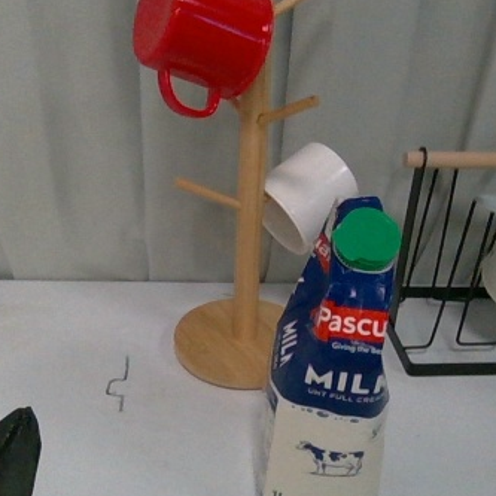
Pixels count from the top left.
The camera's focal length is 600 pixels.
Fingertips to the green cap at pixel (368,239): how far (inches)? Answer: ~7.9 inches
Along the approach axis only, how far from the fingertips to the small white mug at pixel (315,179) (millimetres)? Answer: ~372 millimetres
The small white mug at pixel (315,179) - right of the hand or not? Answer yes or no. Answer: yes
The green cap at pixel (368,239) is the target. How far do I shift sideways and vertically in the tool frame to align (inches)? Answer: 2.5 inches to the right, then 2.1 inches down
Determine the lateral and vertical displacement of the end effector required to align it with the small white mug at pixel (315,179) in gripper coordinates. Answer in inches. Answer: 2.7 inches to the right, then 3.6 inches down
